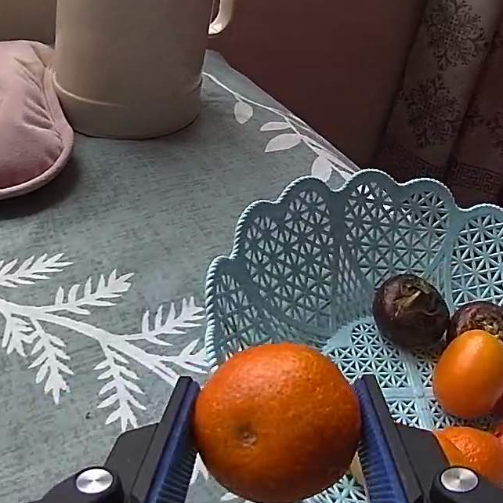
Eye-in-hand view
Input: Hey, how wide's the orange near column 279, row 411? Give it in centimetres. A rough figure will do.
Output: 4 cm
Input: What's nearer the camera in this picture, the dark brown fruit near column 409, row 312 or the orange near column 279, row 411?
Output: The orange
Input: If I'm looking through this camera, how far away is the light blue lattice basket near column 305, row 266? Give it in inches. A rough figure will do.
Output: 10 in
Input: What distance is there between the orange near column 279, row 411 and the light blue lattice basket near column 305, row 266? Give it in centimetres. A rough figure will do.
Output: 15 cm
